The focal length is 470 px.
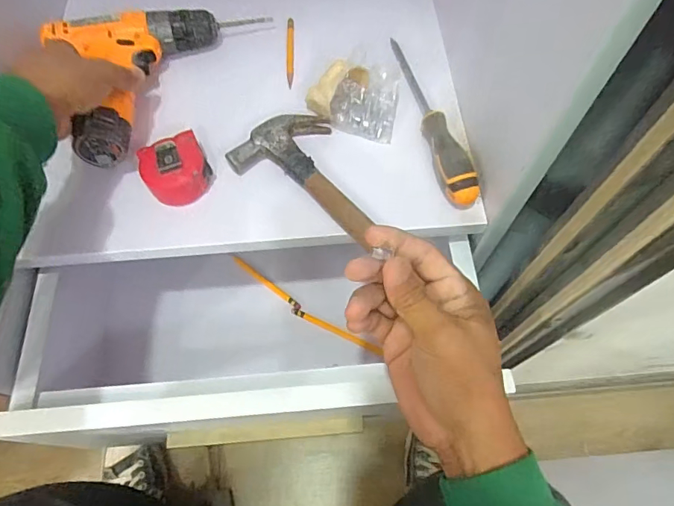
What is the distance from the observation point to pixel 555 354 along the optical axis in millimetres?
733

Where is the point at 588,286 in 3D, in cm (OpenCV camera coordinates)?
(17.4, 2.3, 32.2)

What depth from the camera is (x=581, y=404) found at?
34.70 inches

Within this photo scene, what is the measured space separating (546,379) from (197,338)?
547mm

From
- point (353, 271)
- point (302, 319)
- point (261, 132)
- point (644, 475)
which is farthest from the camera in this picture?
point (644, 475)

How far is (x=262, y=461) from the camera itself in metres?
0.848

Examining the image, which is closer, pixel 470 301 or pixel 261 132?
pixel 470 301

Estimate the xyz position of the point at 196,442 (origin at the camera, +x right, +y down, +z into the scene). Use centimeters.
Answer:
(-14.4, 19.3, 47.7)

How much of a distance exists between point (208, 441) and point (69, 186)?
0.298 meters

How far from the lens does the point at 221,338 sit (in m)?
0.597

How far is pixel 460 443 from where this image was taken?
30.1 centimetres

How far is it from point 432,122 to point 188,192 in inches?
9.97

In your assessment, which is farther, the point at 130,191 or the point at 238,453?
the point at 238,453

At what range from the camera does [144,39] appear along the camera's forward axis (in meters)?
0.508

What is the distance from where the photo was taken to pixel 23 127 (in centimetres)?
33.6

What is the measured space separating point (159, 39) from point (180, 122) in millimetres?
97

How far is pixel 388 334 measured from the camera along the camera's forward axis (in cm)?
35.5

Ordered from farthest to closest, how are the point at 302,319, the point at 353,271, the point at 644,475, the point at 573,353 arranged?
1. the point at 644,475
2. the point at 573,353
3. the point at 302,319
4. the point at 353,271

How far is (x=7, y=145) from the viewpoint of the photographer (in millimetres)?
324

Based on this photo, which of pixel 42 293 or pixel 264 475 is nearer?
pixel 42 293

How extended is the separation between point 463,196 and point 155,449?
711mm

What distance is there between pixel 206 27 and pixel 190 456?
0.708m

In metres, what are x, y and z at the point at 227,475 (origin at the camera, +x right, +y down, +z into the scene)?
(-0.195, 0.397, 0.833)
